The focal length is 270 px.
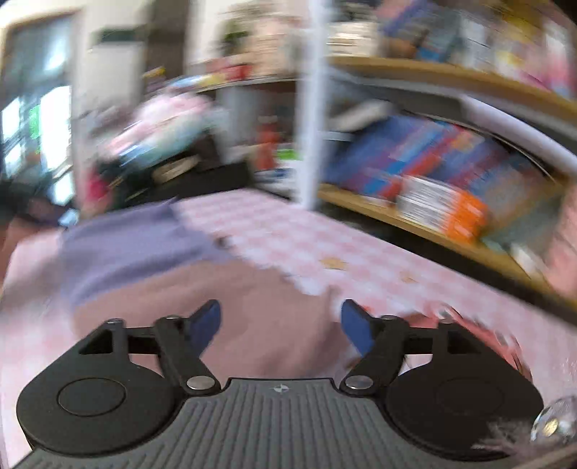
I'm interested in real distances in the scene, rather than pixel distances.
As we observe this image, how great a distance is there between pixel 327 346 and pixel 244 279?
12.3 cm

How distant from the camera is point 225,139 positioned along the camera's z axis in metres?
0.846

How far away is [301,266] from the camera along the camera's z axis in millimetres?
364

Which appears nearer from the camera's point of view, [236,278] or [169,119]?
[236,278]

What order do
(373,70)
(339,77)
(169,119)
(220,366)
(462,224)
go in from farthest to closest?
(169,119) → (339,77) → (373,70) → (462,224) → (220,366)

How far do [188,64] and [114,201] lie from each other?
4.028 ft

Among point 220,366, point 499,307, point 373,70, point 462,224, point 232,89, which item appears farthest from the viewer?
point 232,89

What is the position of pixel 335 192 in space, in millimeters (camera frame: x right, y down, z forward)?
(124, -106, 576)

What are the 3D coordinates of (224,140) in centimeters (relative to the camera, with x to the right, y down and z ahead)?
(-18.0, -33.2, 84.7)

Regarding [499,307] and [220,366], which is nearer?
[220,366]

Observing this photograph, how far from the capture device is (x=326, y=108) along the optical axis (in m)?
0.549

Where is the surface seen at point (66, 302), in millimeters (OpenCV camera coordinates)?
(-252, 74, 240)

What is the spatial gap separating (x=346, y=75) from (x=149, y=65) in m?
2.027

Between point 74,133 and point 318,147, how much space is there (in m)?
2.460

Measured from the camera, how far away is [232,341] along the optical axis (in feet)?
0.722

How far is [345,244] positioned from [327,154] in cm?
25.6

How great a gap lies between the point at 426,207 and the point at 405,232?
8.4 centimetres

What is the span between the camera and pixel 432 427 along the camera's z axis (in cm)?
3.7

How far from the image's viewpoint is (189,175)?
2.045 ft

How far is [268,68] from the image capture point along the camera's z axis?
1.723ft

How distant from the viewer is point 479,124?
1.052 ft

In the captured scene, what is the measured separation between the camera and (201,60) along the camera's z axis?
118.7cm

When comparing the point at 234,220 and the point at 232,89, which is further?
the point at 232,89
